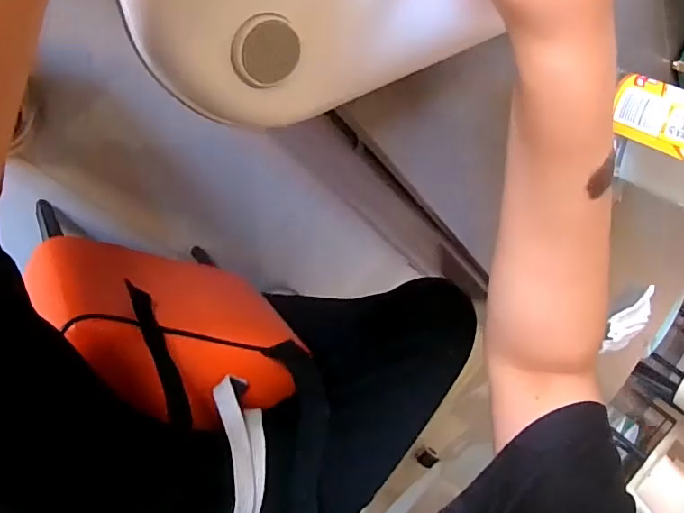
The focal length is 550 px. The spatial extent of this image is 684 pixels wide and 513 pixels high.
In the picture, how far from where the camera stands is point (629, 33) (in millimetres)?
354

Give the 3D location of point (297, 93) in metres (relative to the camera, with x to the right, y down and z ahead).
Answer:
(-0.014, -0.054, 0.177)

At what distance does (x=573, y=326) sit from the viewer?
25.4 cm

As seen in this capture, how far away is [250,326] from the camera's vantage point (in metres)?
0.527

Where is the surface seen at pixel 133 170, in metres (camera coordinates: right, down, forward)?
(-0.260, -0.104, 0.649)

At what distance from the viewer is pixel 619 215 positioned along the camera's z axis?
0.438 metres

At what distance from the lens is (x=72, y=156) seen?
59.2cm

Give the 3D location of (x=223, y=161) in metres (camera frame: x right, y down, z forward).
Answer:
(-0.166, -0.133, 0.758)

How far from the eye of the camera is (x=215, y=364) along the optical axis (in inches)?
18.51

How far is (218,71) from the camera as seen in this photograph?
16.0 cm

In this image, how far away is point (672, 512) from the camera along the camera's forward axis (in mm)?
2448

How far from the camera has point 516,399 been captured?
283mm
